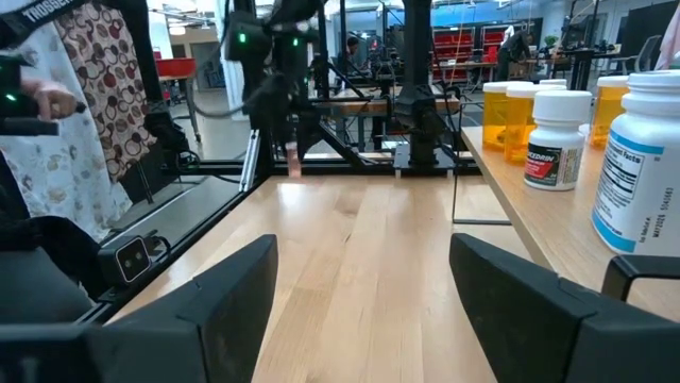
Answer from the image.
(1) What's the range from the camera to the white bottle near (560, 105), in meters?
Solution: 0.228 m
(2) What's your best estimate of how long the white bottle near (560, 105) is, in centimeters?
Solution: 6.8 cm
